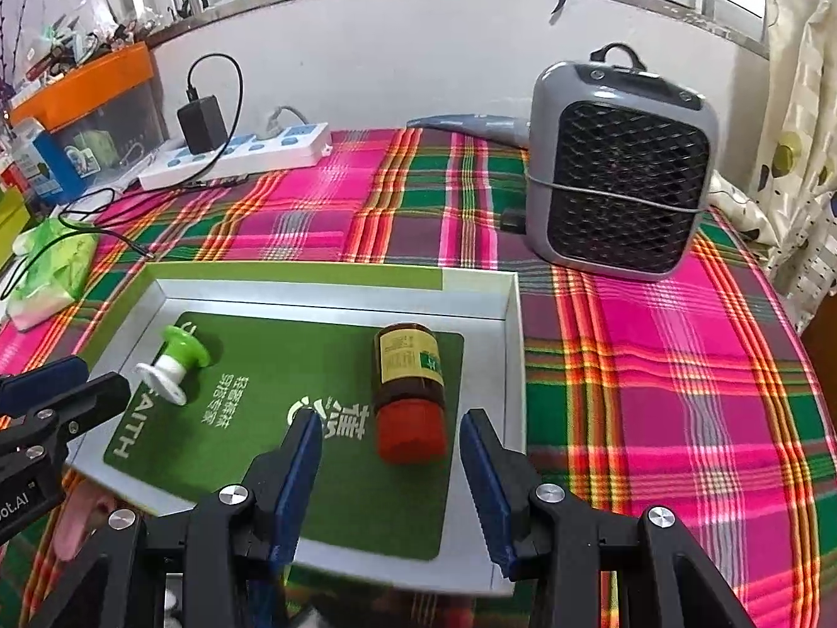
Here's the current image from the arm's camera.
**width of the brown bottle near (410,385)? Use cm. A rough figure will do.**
approx. 3 cm

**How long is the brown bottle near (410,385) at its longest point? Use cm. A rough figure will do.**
approx. 6 cm

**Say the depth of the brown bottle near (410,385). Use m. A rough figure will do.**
approx. 0.15 m

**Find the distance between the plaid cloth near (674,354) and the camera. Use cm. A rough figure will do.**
approx. 18 cm

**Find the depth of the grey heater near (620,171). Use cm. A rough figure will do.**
approx. 17 cm

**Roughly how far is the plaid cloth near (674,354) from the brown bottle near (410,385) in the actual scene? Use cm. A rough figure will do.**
approx. 16 cm

